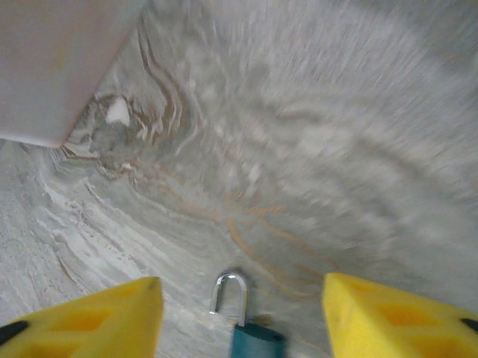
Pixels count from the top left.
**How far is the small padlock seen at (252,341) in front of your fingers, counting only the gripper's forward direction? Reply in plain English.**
0.6 inches more.

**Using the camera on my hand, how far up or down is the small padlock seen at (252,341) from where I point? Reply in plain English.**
Roughly 2.0 inches down.

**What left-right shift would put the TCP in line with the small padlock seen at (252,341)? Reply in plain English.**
0.2 inches to the right, more or less.

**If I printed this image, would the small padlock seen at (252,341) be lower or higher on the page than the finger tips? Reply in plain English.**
In the image, the small padlock seen at (252,341) appears lower than the finger tips.

